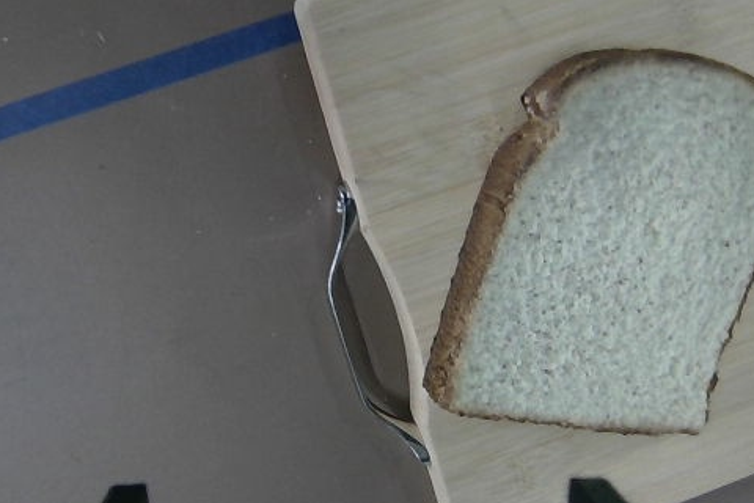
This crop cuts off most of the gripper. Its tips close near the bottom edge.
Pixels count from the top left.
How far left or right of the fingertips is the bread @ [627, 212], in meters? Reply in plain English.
Laterally, the bread @ [627, 212] lies away from the gripper tips by 0.096 m to the right.
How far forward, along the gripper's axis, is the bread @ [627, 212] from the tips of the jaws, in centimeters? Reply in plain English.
Along where the gripper points, the separation between its tips and the bread @ [627, 212] is 8.8 cm.
